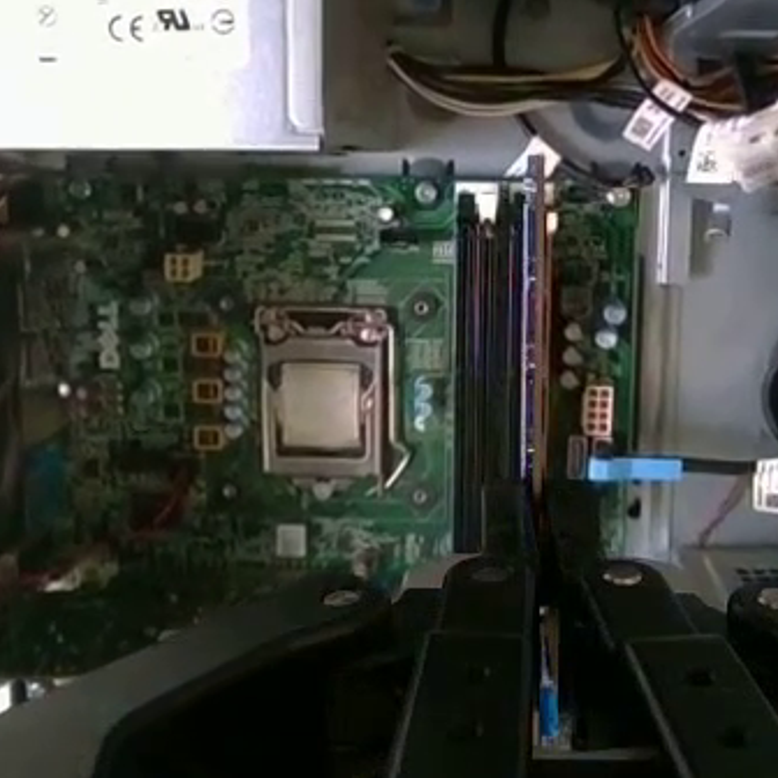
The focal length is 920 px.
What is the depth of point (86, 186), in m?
0.345
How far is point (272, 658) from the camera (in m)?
0.097
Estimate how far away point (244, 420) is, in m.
0.354
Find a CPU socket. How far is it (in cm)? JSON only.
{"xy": [323, 357], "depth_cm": 34.8}
